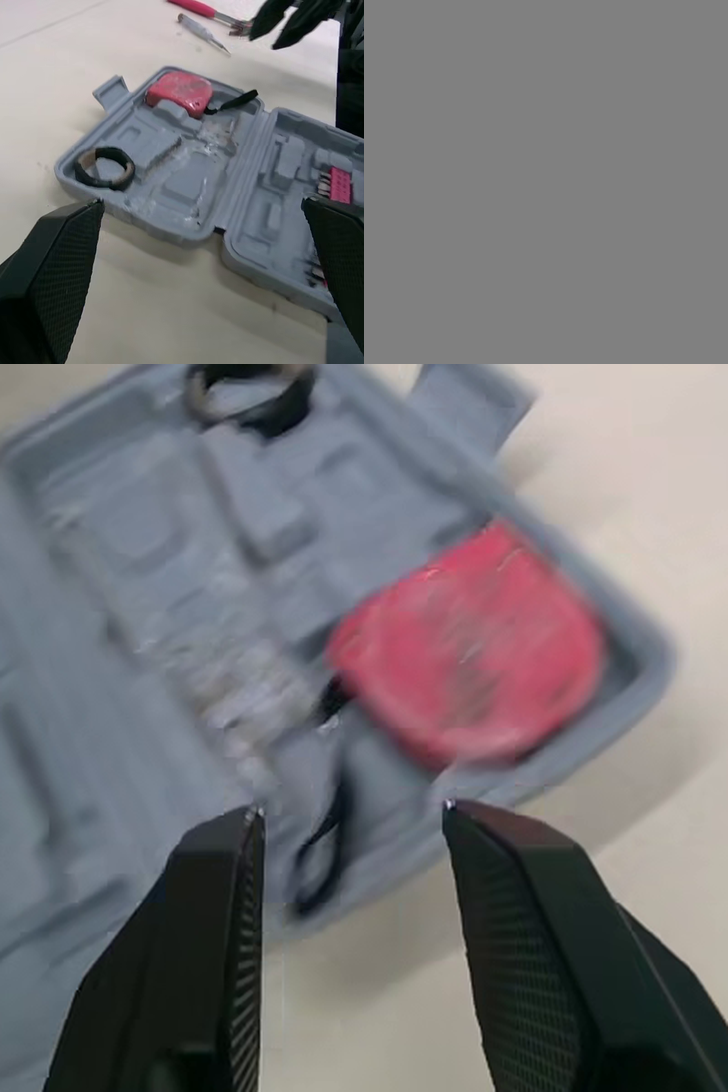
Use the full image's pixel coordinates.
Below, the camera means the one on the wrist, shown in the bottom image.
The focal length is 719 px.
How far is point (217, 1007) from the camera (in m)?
0.060
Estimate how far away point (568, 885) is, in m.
0.072
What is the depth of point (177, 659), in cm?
20.6
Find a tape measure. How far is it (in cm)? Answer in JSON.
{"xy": [474, 656], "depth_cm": 17.4}
